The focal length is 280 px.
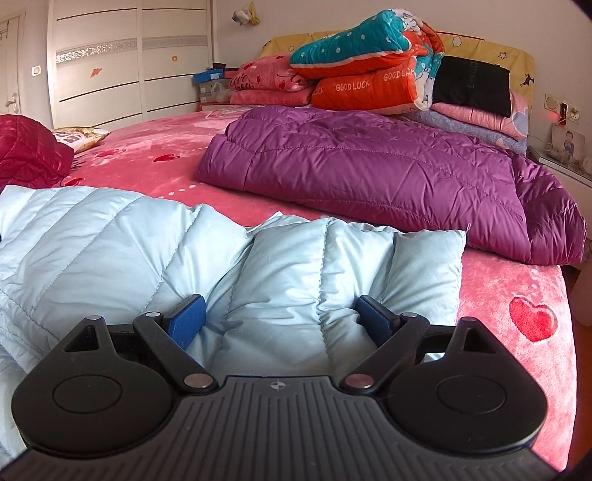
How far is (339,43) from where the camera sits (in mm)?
1005

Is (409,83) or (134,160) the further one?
(409,83)

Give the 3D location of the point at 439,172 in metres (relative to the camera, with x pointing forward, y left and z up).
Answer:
(0.228, -0.144, 0.066)

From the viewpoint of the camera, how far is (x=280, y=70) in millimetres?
1352

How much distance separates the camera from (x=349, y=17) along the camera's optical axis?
137.3 centimetres

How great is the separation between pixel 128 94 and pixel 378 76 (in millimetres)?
2034

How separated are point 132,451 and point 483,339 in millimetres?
98

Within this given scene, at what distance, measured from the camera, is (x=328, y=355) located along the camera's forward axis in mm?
103

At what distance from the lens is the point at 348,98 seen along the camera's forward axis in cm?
112.1

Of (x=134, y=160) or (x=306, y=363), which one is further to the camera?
(x=134, y=160)

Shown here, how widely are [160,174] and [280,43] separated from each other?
2042 millimetres

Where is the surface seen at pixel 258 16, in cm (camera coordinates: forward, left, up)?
(177.5, 27.6, 196.6)

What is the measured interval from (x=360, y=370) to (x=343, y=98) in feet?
4.281

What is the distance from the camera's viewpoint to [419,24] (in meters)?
0.809

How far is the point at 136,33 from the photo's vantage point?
156.9 cm

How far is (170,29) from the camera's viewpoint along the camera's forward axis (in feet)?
5.875

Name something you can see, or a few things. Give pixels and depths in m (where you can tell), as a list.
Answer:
- nightstand (578, 178)
- pale blue puffer jacket (111, 241)
- folded purple puffer jacket (370, 174): 0.243 m
- pink bed cover (518, 296)
- wardrobe (130, 63): 1.672 m

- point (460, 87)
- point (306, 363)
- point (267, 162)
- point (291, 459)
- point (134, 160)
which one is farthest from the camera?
point (460, 87)
